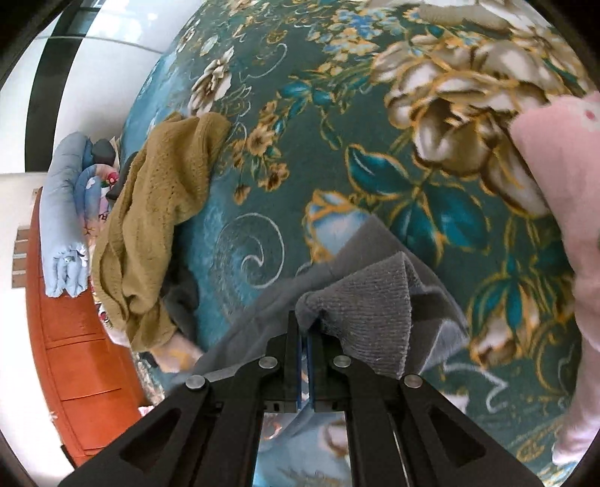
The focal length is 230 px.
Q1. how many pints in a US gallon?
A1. There are 8 pints in a US gallon.

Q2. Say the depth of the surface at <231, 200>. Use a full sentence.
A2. Along the camera's viewing axis, the surface at <231, 200> is 27.2 centimeters out.

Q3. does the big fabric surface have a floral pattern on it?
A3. Yes, it's covered in a floral pattern.

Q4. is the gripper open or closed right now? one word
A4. Closed

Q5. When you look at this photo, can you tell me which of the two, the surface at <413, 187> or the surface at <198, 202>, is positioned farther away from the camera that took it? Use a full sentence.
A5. From the camera's viewpoint, the farther of the surface at <413, 187> and the surface at <198, 202> is the surface at <198, 202>.

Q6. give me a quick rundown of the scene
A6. A black gripper is over a teal floral fabric surface, with a grey piece of cloth right by its tips. A mustard knit garment and a folded light-blue cloth item lie on the left, and something pink and soft is at the right edge. An orange-brown panelled piece and a white wall are visible on the far left.

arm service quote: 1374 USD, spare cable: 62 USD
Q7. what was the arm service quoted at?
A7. 1374 USD

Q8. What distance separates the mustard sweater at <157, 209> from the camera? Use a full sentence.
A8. Seen from the camera, the mustard sweater at <157, 209> lies at a depth of 25.9 centimeters.

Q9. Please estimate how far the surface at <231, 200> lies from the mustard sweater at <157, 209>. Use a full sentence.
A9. The actual distance between the surface at <231, 200> and the mustard sweater at <157, 209> is close to 10.3 centimeters.

